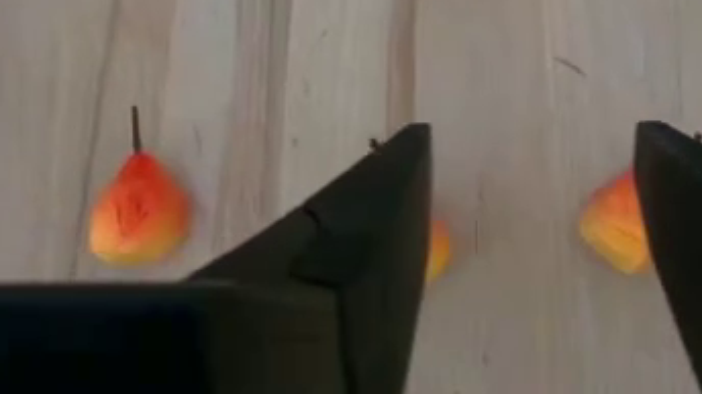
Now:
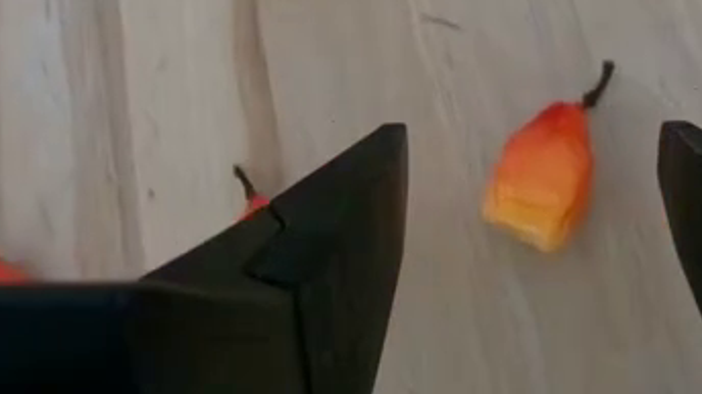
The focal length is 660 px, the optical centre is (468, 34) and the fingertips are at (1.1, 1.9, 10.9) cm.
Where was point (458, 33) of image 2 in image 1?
[582, 79]
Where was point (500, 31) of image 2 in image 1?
[617, 87]
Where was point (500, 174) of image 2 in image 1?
[605, 205]
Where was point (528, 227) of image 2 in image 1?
[627, 253]
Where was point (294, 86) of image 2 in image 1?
[434, 86]
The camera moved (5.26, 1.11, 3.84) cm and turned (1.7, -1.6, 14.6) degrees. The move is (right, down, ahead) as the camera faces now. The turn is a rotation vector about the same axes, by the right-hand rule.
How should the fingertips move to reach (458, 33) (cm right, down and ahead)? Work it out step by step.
In image 1: (582, 79)
Lens distortion: small
Corrected for the turn = (582, 79) rotated by (-1.7, 1.6, -14.6) degrees = (611, 66)
Disparity in x = 611 - 458 = 153 px
Pixels from centre = 611 - 468 = 143 px
Depth = (focal length * move right - pixels from centre * move ahead) / disparity = (660 * 5.26 - 143 * 3.84) / 153 = (3471.6 - 549.12) / 153 = 2922.48 / 153 = 19.1 cm
Right of the camera = (x - centre x) * depth / focal length = (458 - 468) * 19.1 / 660 = -0.3 cm
Down from the camera = (y - centre y) * depth / focal length = (33 - 34) * 19.1 / 660 = 0.0 cm
Offset = (right, down, depth) - fingertips = (-0.3, 0.0, 19.1) - (1.1, 1.9, 10.9) = (-1.4, -1.9, 8.2) cm
Would closing now pinch that exact spot? no
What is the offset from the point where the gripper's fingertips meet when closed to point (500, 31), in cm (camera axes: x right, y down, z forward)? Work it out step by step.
In image 1: (617, 87)
Lens distortion: small
Corrected for the turn = (617, 87) rotated by (-1.7, 1.6, -14.6) degrees = (648, 65)
Disparity in x = 648 - 500 = 148 px
Pixels from centre = 648 - 468 = 180 px
Depth = (focal length * move right - pixels from centre * move ahead) / disparity = (660 * 5.26 - 180 * 3.84) / 148 = (3471.6 - 691.2) / 148 = 2780.4 / 148 = 18.8 cm
Right of the camera = (x - centre x) * depth / focal length = (500 - 468) * 18.8 / 660 = 0.9 cm
Down from the camera = (y - centre y) * depth / focal length = (31 - 34) * 18.8 / 660 = -0.1 cm
Offset = (right, down, depth) - fingertips = (0.9, -0.1, 18.8) - (1.1, 1.9, 10.9) = (-0.2, -2.0, 7.9) cm
Would closing now pinch that exact spot? no
